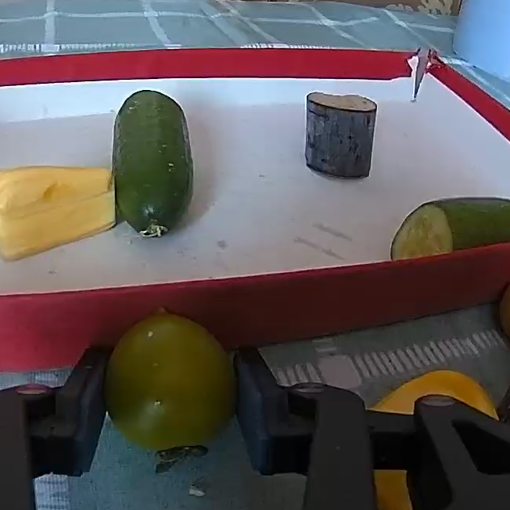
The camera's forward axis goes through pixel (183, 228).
1. Suppose the camera sits at the origin with axes x right, y down, z forward. Where, in centimeters, is the whole cucumber?
(-0.7, -2.5, 22.7)
2. Tell me the coordinates of the dark cut cylinder in the camera's frame of reference, where the axes are x right, y down, z forward, in centimeters.
(8.1, -4.3, 27.0)
3. Provide the 3D position vector of the yellow wedge in the camera's frame, axes x right, y down, z forward, in centimeters.
(-4.3, -0.4, 20.3)
